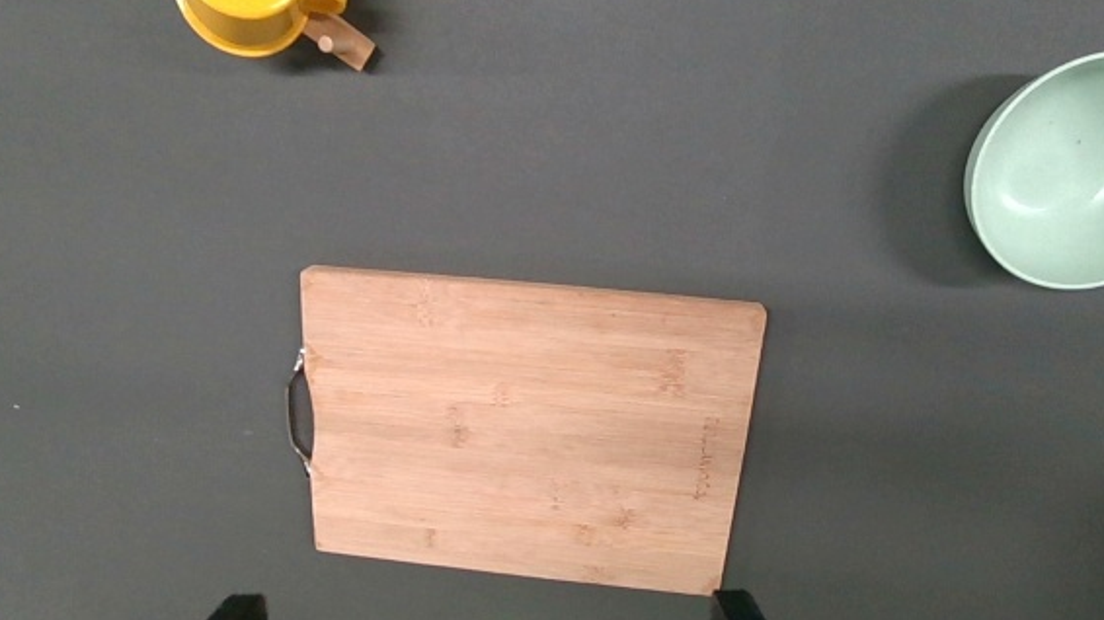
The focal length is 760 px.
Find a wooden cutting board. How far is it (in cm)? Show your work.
Location: (510, 426)
Edges: (312, 410), (741, 450)
Apparent span = sqrt((741 - 312)^2 + (450 - 410)^2) = 431 px
Real span: about 32.5 cm
Distance = focal length * real span / apparent span = 760 * 32.5 / 431 = 57.3 cm
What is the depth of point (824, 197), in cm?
50.1
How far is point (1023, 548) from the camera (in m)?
0.570
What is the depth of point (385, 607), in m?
0.649
